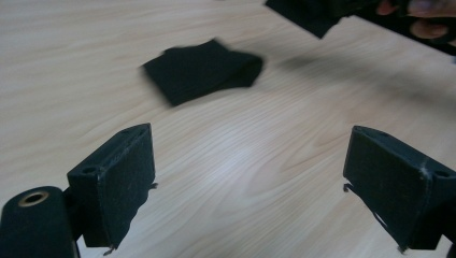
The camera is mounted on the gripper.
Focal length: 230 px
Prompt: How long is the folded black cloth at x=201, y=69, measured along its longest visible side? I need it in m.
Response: Around 0.113 m long.

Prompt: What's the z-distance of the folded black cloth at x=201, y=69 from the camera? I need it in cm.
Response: Approximately 25.3 cm.

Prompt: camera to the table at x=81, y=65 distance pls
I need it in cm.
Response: Close to 26.0 cm.

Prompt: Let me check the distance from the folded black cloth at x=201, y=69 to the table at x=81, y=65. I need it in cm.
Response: It comes to 13.7 cm.

